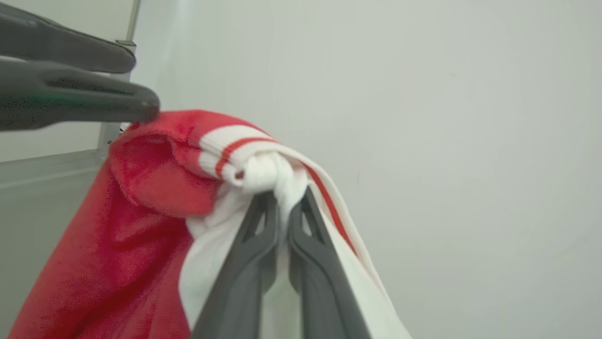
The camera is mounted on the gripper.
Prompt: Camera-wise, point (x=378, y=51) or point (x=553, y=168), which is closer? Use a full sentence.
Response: Between point (x=378, y=51) and point (x=553, y=168), the one closer to the camera is point (x=553, y=168).

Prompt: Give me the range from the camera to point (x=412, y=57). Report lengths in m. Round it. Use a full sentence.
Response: Point (x=412, y=57) has a depth from the camera of 0.50 metres.

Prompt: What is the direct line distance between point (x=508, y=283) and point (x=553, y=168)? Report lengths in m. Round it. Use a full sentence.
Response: A string stretched from point (x=508, y=283) to point (x=553, y=168) would measure 0.17 metres.

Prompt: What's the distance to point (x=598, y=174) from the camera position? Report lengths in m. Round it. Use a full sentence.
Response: The camera's distance to point (x=598, y=174) comes out to 0.45 metres.

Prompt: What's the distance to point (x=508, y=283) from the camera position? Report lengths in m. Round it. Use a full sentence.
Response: In camera coordinates, point (x=508, y=283) has a depth of 0.46 metres.

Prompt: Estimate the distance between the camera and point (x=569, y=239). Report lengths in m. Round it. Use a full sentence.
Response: The estimated depth of point (x=569, y=239) from the camera is 0.44 metres.

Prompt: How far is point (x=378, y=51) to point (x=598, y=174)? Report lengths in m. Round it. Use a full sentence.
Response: Taking depth into account, point (x=378, y=51) and point (x=598, y=174) are 0.34 metres apart.

